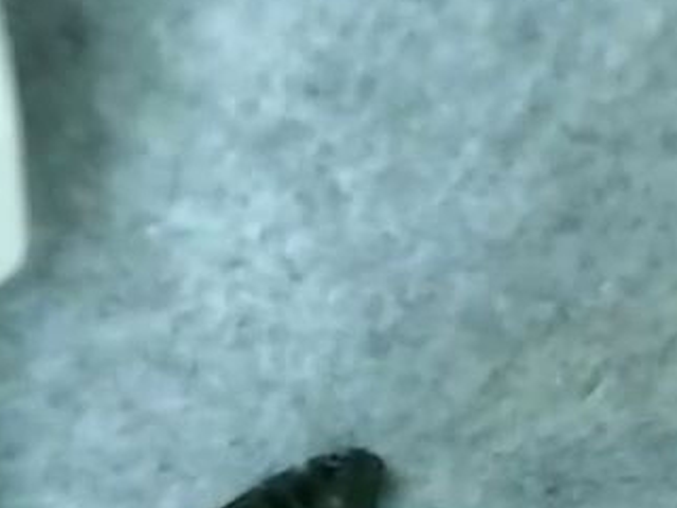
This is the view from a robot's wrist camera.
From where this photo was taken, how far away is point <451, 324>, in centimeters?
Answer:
Point <451, 324> has a depth from the camera of 9.7 cm.
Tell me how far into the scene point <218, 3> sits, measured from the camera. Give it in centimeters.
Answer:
The depth of point <218, 3> is 7.5 cm.
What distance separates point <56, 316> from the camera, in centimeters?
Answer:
The distance between the lens and point <56, 316> is 8.8 cm.
